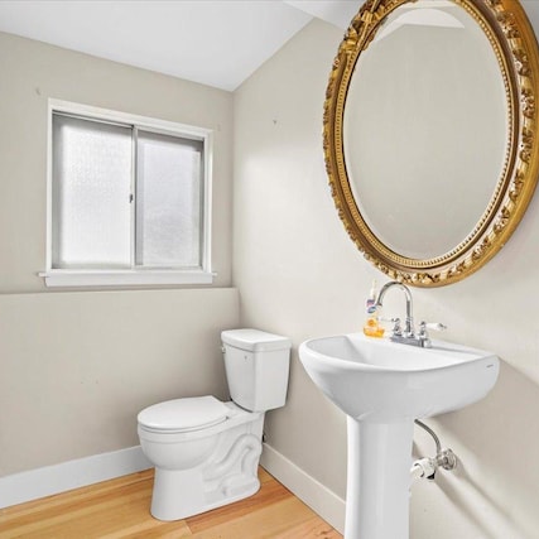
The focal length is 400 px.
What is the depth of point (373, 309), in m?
1.482
